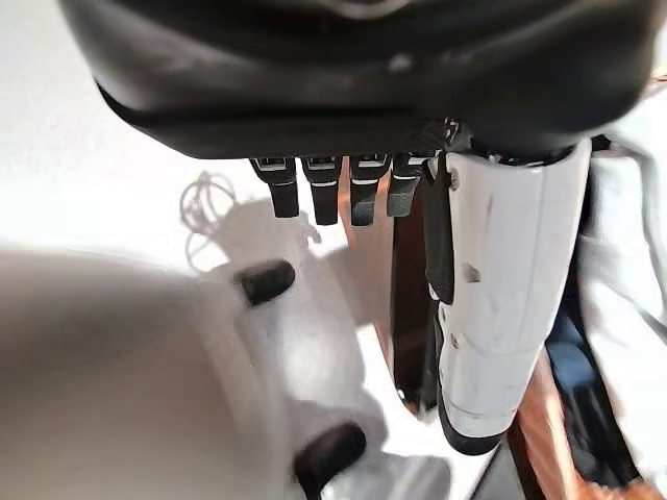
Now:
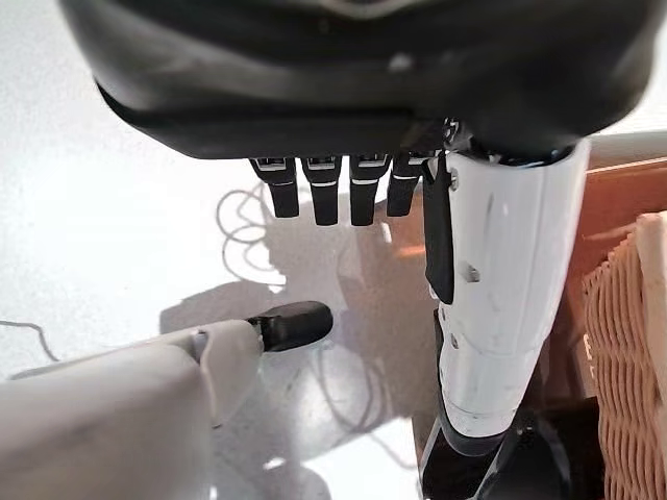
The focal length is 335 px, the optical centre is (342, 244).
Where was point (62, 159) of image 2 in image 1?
out of view
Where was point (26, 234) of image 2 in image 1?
out of view
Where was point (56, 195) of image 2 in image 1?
out of view
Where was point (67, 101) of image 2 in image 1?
out of view
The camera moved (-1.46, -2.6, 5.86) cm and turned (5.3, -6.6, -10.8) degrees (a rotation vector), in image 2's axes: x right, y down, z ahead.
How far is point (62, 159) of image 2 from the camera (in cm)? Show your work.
Same point in image 1: out of view, so can't triangulate
Depth: about 50.7 cm
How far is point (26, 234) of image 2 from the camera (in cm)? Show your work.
Same point in image 1: out of view, so can't triangulate
Depth: about 48.0 cm
